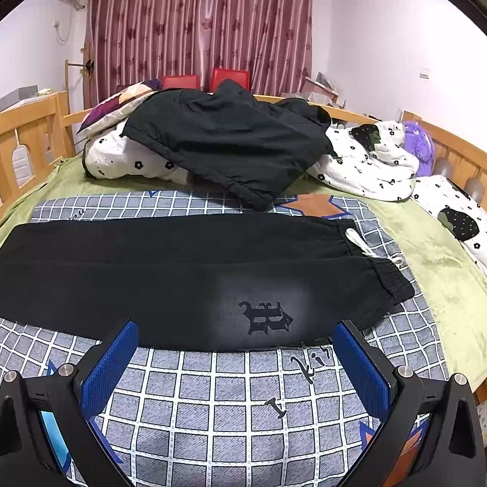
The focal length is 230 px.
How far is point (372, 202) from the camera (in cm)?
68.1
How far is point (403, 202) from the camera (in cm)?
73.6
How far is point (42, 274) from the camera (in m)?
0.332
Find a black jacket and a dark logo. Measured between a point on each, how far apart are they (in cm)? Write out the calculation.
Black jacket: pixel (227, 139), depth ≈ 51.5 cm
Dark logo: pixel (264, 317), depth ≈ 30.7 cm
Difference in the image plane ≈ 37.2 cm
Depth difference = 51.5 − 30.7 = 20.8 cm
Distance = √(difference in the image plane² + depth difference²) = √(37.2² + 20.8²) = 42.6 cm
